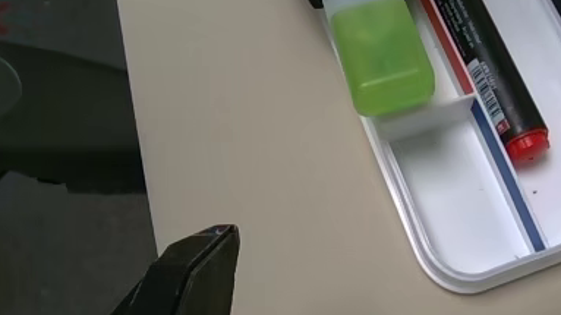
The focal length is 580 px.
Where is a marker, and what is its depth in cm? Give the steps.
Position in the image: (513, 113)
Edges: (449, 34), (488, 14)
Span in pixels = √((488 − 449)² + (34 − 14)²) = 44 px
Real span ≈ 1.6 cm
Depth = focal length × real span ÷ span in pixels = 580 × 1.6 ÷ 44 = 21.1 cm
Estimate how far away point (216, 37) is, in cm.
22.7
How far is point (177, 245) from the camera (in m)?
0.107
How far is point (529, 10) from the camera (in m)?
0.220
